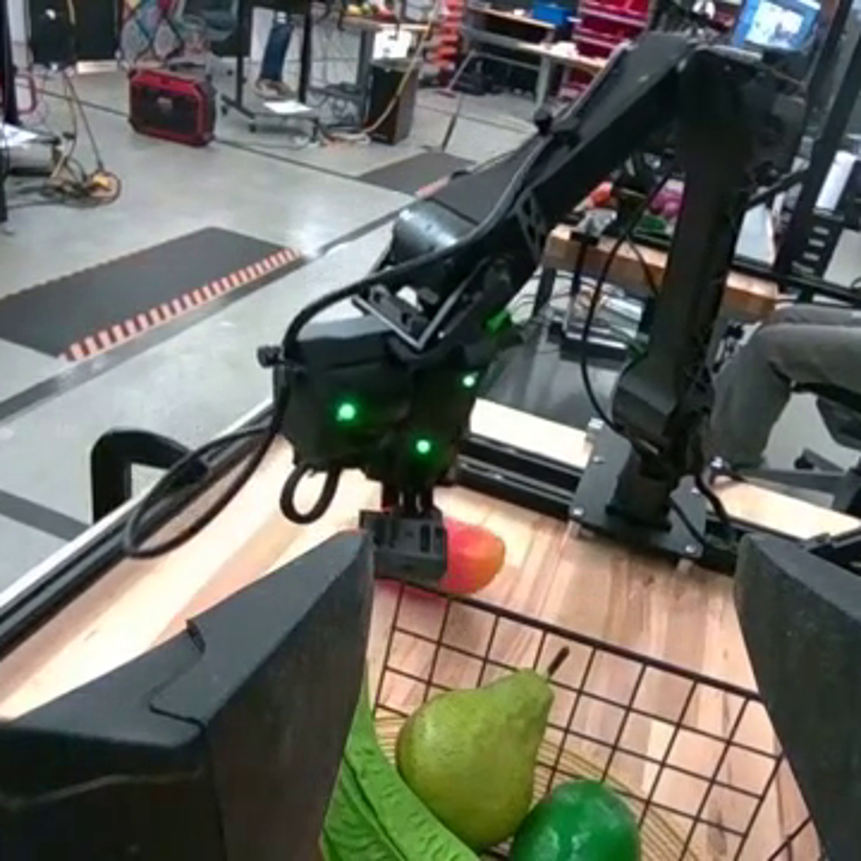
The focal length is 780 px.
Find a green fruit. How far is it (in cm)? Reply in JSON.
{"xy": [594, 811], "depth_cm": 40.4}
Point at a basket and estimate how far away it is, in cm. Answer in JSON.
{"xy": [678, 764], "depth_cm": 51.6}
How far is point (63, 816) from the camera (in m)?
0.041
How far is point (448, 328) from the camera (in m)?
0.433
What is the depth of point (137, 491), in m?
0.669
